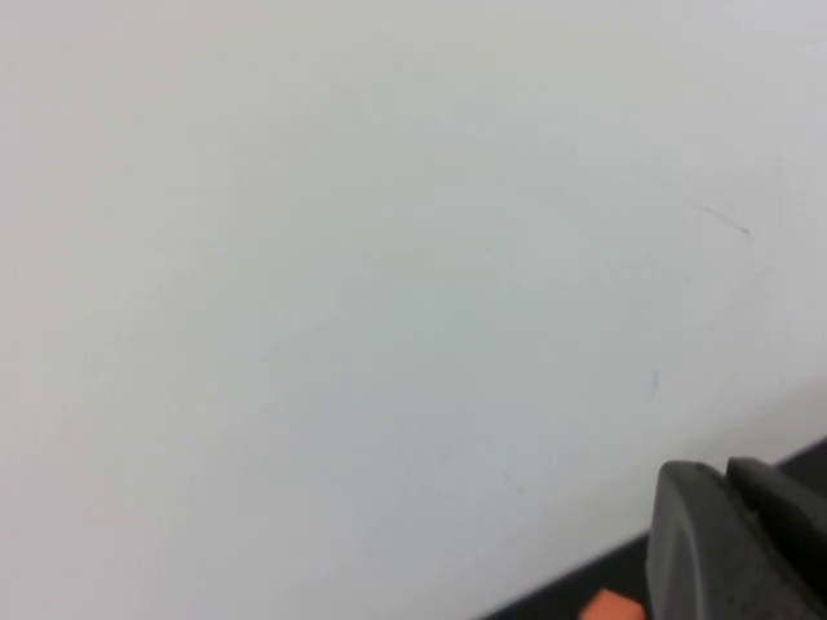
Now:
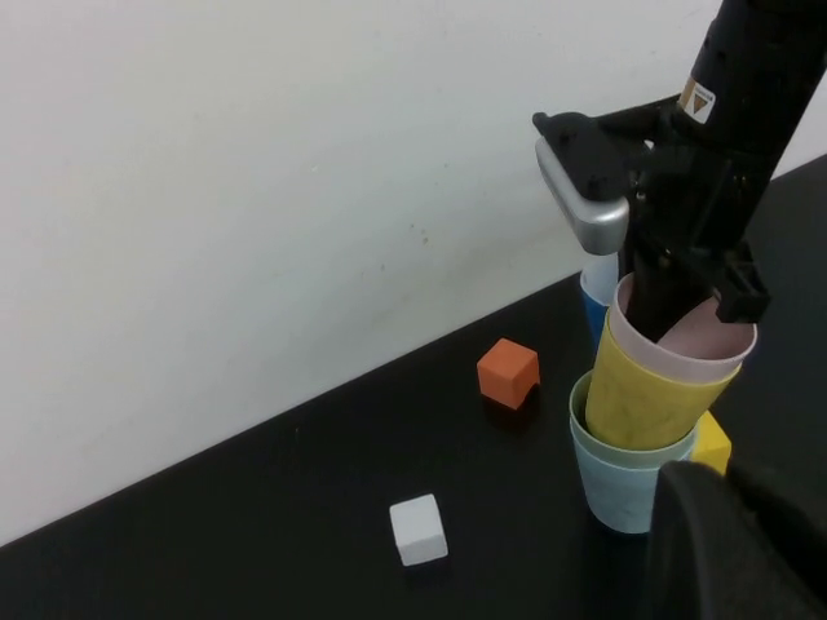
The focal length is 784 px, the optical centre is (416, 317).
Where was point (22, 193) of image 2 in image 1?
[151, 472]
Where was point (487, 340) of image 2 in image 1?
[590, 594]
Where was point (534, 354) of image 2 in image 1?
[641, 613]
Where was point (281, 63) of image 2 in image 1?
[380, 343]
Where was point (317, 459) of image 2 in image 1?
out of view
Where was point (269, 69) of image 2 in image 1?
[370, 348]
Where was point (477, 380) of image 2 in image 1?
out of view
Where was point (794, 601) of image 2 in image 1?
on the gripper
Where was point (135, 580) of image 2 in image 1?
out of view
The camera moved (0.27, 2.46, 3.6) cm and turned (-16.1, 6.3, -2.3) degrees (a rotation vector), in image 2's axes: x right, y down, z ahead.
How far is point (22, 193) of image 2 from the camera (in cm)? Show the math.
Same point in image 1: (151, 472)
Lens distortion: small
Without the rotation = (151, 472) rotated by (16.1, -6.3, 2.3) degrees = (53, 238)
Shift in y = 238 - 193 = 45 px
Pixels from centre = 238 - 317 = -79 px
Depth = (focal length * move down - pixels from centre * move ahead) / shift = (784 * 2.46 - (-79) * 3.6) / 45 = (1928.64 - (-284.4)) / 45 = 2213.04 / 45 = 49.2 cm
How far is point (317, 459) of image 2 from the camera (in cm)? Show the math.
Same point in image 1: out of view, so can't triangulate
Depth by eye: about 65.3 cm
